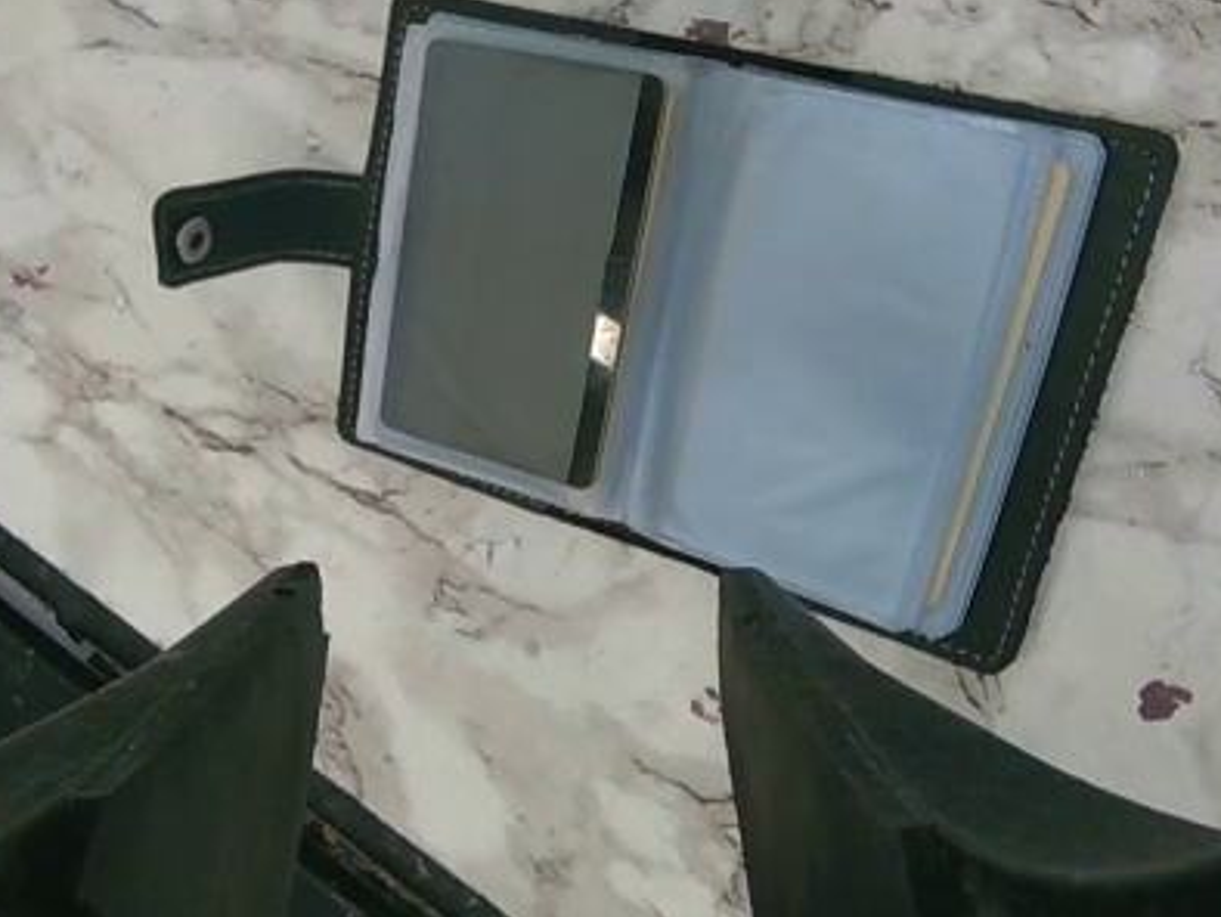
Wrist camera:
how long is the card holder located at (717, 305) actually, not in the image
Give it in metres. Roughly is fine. About 0.16 metres.
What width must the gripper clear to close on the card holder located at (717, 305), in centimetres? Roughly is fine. 10 centimetres wide.
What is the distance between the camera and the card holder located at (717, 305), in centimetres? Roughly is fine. Looks like 24 centimetres.
